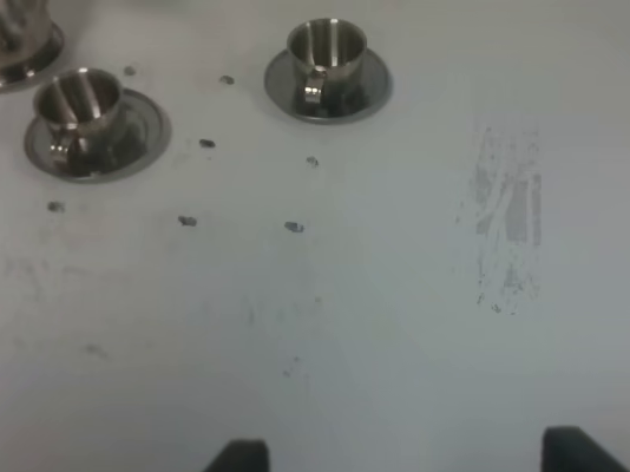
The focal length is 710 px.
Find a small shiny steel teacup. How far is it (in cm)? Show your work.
Location: (328, 46)
Opposite edges: (294, 62), (362, 62)
Size in pixels = 362 - 294 = 68 px
Real size: about 5.2 cm
Depth = focal length * real size / size in pixels = 710 * 5.2 / 68 = 54.3 cm
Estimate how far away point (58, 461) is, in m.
0.388
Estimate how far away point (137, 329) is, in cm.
44.0
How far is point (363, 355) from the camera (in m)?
0.431
